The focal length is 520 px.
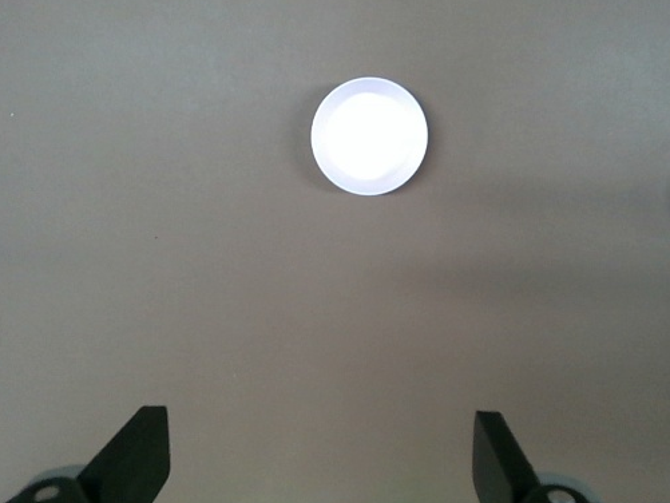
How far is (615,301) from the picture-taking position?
594 mm

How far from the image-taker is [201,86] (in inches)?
22.43

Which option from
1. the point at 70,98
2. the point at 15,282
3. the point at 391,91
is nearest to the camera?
the point at 391,91

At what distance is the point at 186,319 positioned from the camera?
636mm

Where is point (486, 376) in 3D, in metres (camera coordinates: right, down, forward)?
(0.185, 0.153, 0.626)

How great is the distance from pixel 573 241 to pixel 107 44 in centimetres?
56.1

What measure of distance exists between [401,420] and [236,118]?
41.5cm

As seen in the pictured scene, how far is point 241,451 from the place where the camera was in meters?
0.675

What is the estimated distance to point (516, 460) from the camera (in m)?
0.121

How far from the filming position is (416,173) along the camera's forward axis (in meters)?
0.578

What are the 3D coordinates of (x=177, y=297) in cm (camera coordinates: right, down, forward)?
(-18.9, 5.5, 63.0)

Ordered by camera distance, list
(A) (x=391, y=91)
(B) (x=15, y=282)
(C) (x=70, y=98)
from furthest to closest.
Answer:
(B) (x=15, y=282), (C) (x=70, y=98), (A) (x=391, y=91)

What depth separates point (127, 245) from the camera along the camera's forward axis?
61.9cm

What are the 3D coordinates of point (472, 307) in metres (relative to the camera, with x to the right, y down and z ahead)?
(0.163, 0.066, 0.608)

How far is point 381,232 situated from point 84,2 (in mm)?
405

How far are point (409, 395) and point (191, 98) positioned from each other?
432 millimetres

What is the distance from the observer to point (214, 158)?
1.930ft

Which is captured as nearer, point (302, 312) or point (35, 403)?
point (302, 312)

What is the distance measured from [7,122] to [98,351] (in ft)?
0.941

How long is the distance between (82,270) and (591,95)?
0.617 m

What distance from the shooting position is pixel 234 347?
64.1 cm

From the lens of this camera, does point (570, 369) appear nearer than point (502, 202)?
No

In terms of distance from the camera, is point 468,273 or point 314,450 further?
point 314,450
